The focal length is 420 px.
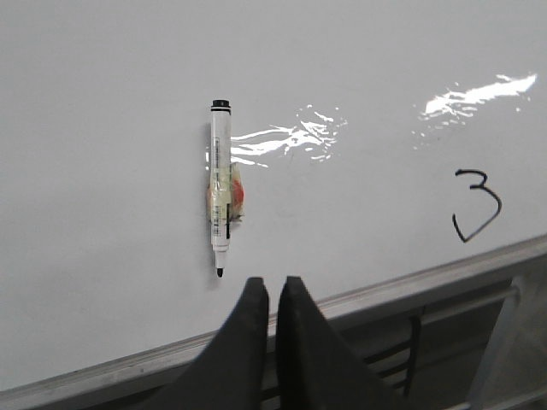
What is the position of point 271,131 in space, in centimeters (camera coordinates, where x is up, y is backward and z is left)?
(4.8, -35.2, 0.2)

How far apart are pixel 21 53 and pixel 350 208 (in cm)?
28.4

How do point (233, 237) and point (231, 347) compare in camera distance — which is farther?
point (233, 237)

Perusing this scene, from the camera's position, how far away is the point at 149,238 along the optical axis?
13.17 inches

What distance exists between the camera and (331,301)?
0.372m

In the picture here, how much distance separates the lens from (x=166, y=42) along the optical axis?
331 mm

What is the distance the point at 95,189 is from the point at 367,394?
0.301 meters

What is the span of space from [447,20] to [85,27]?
0.303 m

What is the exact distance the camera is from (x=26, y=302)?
0.317m

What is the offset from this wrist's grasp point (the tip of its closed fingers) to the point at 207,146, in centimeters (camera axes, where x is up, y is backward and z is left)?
(6.7, -22.5, 5.4)

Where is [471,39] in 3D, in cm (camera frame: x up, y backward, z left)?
(13.4, -38.3, -17.8)

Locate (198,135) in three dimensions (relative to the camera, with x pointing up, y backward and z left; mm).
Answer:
(42, -339, 61)

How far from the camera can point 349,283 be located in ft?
1.231

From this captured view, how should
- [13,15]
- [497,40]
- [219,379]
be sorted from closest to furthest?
[219,379]
[13,15]
[497,40]

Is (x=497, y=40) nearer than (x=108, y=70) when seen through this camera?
No

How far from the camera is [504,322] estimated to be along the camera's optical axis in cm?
55.4

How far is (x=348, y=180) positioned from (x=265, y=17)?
153 millimetres

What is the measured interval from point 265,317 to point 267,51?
293 mm

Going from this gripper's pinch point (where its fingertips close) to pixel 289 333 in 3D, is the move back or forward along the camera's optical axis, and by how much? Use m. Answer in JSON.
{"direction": "back", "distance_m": 0.028}

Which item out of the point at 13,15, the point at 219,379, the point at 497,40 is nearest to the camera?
the point at 219,379

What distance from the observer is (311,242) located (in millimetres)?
364

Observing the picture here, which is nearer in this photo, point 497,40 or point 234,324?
point 234,324

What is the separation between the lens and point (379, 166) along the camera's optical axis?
37.4 cm

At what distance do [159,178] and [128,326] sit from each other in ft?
0.391

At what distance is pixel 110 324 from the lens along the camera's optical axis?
330 mm

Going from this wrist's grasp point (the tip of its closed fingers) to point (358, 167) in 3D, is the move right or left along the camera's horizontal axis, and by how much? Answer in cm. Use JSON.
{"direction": "right", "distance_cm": 7.5}

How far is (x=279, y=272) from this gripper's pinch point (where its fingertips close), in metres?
0.247
